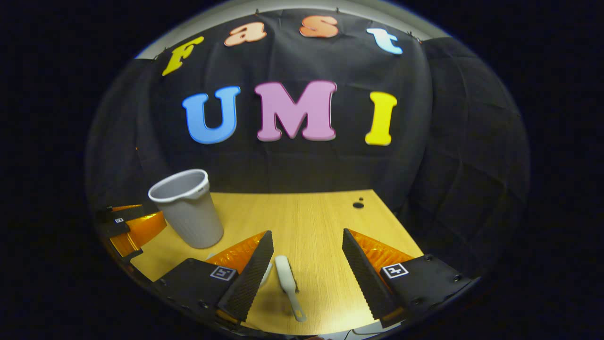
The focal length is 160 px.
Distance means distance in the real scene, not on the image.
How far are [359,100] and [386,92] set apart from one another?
0.481ft

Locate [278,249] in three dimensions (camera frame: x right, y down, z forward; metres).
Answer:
(-0.078, 0.268, 0.412)

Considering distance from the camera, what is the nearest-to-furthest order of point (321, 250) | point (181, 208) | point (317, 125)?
point (181, 208) → point (321, 250) → point (317, 125)

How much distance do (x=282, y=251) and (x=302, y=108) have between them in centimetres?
56.8

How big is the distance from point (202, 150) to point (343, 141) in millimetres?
644

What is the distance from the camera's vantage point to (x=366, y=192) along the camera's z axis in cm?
75.6

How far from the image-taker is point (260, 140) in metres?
0.586

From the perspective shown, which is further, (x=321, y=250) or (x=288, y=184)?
(x=288, y=184)

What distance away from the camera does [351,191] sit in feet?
2.543

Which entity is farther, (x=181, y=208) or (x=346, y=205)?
(x=346, y=205)

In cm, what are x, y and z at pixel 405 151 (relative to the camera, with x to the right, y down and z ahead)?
(54.5, -13.6, 65.9)

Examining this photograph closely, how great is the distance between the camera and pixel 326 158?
2.157 feet

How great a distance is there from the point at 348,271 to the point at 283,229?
283 mm

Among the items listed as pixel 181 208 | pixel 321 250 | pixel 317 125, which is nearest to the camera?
pixel 181 208

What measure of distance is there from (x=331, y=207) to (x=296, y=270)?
36.0 cm

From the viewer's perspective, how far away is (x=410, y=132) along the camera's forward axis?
1.967ft

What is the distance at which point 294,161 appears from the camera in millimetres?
654

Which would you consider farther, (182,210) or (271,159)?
(271,159)

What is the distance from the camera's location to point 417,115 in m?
0.545

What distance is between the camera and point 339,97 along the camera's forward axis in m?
0.508

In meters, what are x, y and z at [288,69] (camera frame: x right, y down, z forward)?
(-0.054, -0.438, 0.426)

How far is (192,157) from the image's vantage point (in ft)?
1.930

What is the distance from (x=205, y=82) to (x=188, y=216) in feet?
1.859
